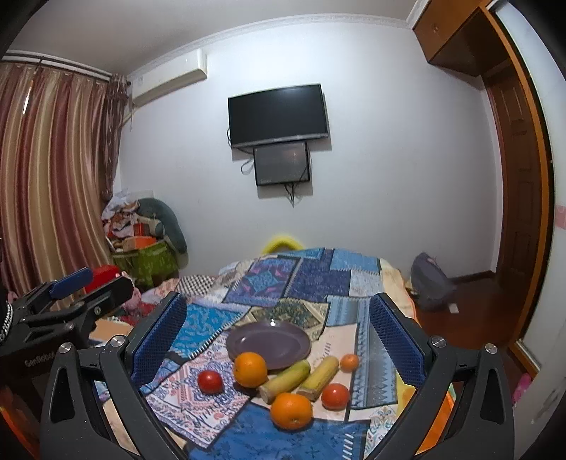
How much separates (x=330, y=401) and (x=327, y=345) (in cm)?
18.3

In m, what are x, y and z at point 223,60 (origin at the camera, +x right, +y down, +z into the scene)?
(-0.470, -1.529, 1.434)

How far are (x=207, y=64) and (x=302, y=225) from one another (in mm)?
1688

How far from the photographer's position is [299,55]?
4.374 feet

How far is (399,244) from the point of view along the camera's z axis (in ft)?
5.025

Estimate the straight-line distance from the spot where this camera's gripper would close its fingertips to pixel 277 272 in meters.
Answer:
0.691

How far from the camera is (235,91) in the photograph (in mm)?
1492

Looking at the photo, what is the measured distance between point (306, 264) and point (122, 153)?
7.281 ft

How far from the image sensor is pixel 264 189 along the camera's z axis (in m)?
1.630

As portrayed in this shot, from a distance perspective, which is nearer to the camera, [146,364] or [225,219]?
[146,364]

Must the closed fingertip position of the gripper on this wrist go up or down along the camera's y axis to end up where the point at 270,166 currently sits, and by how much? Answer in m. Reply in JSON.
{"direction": "up", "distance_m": 0.520}

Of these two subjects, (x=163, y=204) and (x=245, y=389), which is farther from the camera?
(x=163, y=204)

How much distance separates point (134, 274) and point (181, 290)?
0.713m

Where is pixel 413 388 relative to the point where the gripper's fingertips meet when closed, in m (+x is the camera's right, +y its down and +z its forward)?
(0.241, 0.236, 0.129)

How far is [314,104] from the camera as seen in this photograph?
1363mm

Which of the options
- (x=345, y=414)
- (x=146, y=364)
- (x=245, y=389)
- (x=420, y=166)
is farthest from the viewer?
(x=420, y=166)

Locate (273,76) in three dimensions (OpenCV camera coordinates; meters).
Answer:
(-0.023, -1.260, 1.414)

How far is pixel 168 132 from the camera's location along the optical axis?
65.52 inches

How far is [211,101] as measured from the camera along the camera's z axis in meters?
1.543

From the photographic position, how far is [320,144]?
1485 mm

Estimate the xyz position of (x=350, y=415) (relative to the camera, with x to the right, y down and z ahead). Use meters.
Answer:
(0.117, 0.289, 0.245)

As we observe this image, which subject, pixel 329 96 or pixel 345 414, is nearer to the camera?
pixel 345 414

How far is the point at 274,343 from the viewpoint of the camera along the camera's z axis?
18.63 inches

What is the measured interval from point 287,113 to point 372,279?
1.268 metres

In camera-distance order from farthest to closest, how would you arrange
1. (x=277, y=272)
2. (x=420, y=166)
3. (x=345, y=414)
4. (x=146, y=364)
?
(x=420, y=166)
(x=277, y=272)
(x=345, y=414)
(x=146, y=364)

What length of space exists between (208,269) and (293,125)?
4.498ft

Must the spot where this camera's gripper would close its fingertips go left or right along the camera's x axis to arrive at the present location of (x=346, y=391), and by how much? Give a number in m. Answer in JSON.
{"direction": "right", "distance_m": 0.112}
